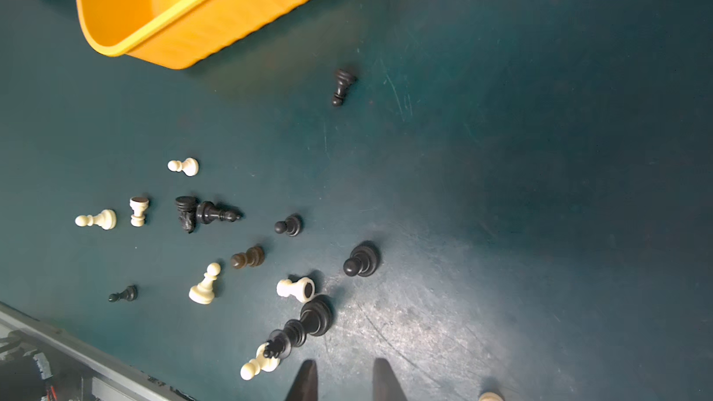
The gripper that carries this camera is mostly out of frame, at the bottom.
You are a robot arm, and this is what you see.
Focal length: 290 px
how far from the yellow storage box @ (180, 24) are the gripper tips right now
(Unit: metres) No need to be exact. 0.24 metres.
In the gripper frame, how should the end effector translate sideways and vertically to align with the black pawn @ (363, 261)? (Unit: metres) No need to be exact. Right 0.02 metres / down 0.03 metres.
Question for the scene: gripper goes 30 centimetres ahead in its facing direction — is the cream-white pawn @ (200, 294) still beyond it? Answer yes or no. No.
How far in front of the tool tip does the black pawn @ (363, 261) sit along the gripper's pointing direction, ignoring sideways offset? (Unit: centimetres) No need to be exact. 11 centimetres.
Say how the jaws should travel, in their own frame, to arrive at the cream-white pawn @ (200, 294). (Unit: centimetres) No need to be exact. Left 12 centimetres / down 9 centimetres / forward 14 centimetres.
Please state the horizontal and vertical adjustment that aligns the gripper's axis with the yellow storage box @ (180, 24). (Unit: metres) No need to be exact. Left 0.11 metres / up 0.11 metres.
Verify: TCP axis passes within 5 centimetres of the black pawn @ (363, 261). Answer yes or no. Yes.
